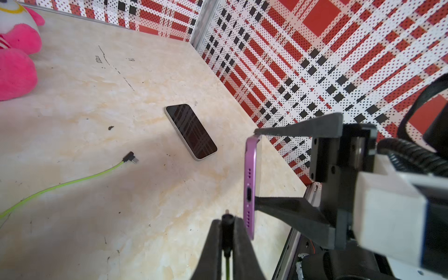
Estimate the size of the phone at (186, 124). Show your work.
Physical size ≈ 14.9 cm
Opposite edges: (174, 105), (208, 156)
Size in the image = √((208 - 174)² + (156 - 105)²) = 61 px
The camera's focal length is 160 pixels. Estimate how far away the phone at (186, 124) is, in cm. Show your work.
Depth = focal length · physical size / size in the image = 160 · 14.9 / 61 = 39.1 cm
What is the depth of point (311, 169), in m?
0.200
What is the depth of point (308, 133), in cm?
15.1
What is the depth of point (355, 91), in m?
0.445
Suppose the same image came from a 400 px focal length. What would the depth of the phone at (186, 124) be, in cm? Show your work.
Depth = focal length · physical size / size in the image = 400 · 14.9 / 61 = 97.7 cm
